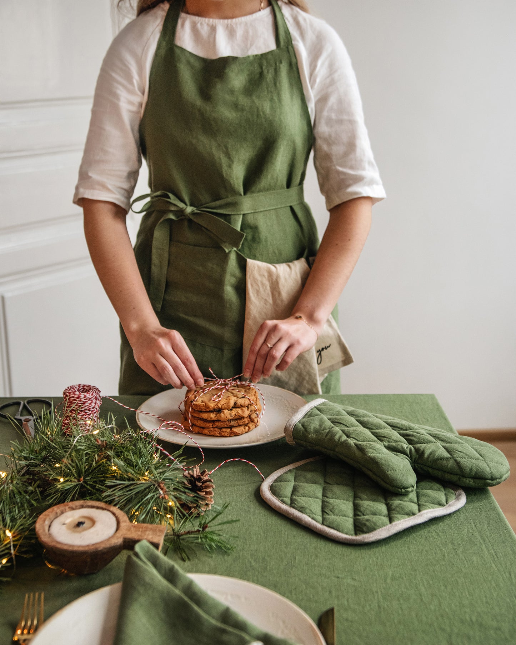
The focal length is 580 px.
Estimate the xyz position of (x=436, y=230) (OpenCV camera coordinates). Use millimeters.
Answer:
(748, -386, 2443)

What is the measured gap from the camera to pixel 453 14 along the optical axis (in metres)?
2.24

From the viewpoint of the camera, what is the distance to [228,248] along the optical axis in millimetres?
1148

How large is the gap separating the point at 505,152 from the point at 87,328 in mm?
1818

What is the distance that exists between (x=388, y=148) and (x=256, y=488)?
6.30ft

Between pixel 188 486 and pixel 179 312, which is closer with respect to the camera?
pixel 188 486

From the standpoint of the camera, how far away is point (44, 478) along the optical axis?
728 millimetres

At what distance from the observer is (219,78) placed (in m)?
1.14

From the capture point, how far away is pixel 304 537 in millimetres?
669

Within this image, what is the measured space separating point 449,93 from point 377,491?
2.03 metres

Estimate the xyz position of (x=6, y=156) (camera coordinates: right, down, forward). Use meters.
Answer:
(-0.84, -0.55, 1.95)

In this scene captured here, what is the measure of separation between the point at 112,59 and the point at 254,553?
965mm

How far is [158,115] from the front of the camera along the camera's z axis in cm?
114

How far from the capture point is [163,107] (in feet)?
3.74

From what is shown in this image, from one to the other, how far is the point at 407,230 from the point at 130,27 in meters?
1.56

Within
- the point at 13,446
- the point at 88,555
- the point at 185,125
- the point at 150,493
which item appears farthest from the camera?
the point at 185,125

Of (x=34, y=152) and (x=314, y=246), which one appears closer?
(x=314, y=246)

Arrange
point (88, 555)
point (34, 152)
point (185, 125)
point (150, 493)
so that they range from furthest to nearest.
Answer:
point (34, 152), point (185, 125), point (150, 493), point (88, 555)

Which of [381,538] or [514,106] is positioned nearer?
[381,538]

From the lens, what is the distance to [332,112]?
1.18m

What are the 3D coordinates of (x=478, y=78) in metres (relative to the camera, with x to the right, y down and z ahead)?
(0.87, -0.96, 2.29)

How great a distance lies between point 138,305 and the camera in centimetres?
109

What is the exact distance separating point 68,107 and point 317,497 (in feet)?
6.32
